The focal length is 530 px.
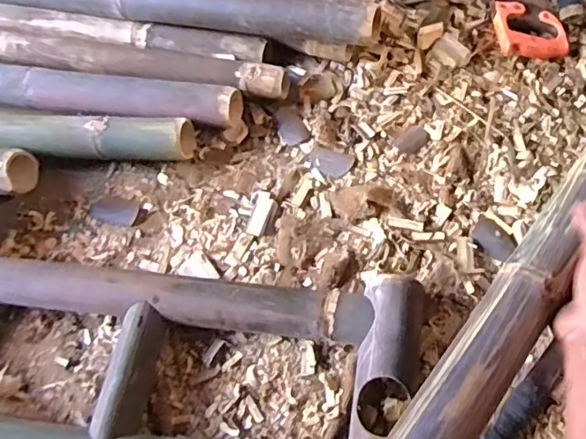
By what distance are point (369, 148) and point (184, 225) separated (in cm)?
31.1

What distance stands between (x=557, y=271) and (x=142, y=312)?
1.688 ft

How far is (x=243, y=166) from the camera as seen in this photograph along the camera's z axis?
0.859 m

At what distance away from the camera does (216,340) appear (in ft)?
2.486

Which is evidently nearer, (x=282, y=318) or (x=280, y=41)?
(x=282, y=318)

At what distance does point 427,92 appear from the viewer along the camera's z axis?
2.797 feet

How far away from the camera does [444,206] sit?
77.2 cm

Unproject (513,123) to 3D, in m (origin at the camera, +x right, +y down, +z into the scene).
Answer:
(0.355, -0.155, 0.803)

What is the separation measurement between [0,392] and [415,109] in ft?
2.363

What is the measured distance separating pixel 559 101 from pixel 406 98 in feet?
0.821

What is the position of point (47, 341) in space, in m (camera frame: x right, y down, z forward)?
(-0.335, 0.169, 0.791)

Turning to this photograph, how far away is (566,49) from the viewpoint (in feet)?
2.699

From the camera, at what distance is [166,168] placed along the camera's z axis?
877 mm

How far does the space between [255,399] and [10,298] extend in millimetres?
353

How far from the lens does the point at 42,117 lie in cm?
88.0

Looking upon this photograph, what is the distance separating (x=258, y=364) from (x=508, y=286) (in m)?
0.365

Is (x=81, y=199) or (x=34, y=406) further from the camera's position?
(x=81, y=199)

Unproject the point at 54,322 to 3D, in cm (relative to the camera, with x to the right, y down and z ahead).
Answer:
(-33.0, 14.5, 80.0)

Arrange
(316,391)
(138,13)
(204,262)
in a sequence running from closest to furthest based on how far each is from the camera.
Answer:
(316,391) < (204,262) < (138,13)

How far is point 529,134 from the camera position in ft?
2.595

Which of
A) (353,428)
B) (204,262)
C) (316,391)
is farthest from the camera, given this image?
(204,262)

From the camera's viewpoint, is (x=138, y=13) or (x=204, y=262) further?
(x=138, y=13)

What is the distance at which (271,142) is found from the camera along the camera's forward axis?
0.866 m
